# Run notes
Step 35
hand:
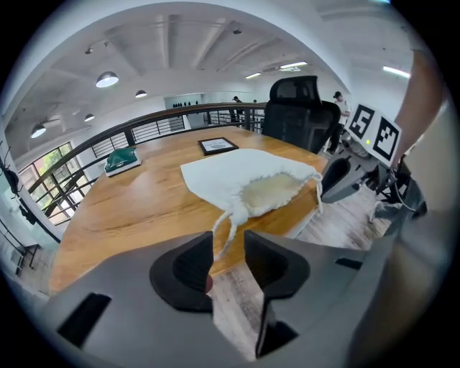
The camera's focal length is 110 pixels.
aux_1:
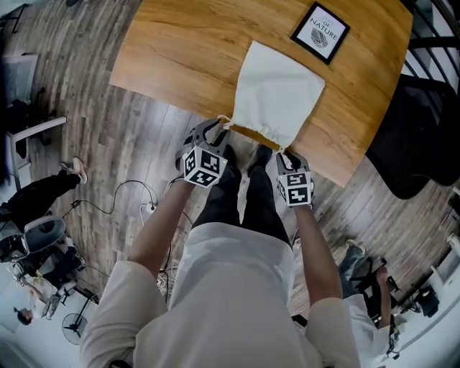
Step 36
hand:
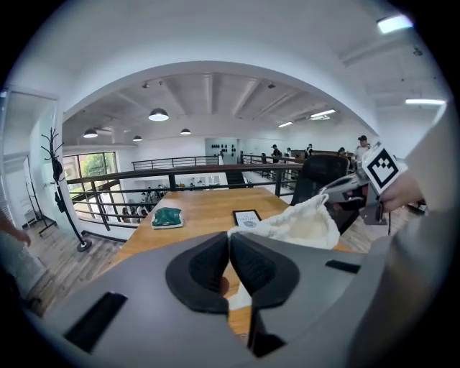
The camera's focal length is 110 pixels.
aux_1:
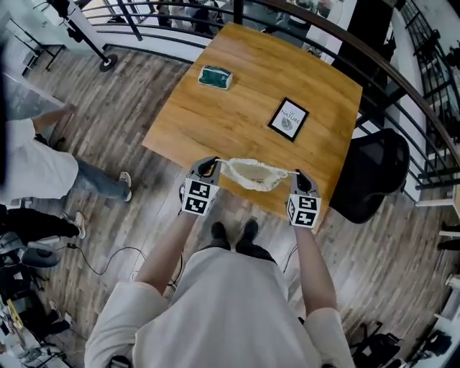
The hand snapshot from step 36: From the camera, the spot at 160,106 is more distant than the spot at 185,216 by 3321 mm.
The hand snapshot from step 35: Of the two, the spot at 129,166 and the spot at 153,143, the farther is the spot at 153,143.
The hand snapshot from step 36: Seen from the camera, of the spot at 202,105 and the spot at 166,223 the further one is the spot at 202,105.
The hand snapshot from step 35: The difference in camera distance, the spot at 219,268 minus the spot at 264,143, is -417 mm.
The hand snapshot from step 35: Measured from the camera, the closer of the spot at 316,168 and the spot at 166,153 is the spot at 316,168.
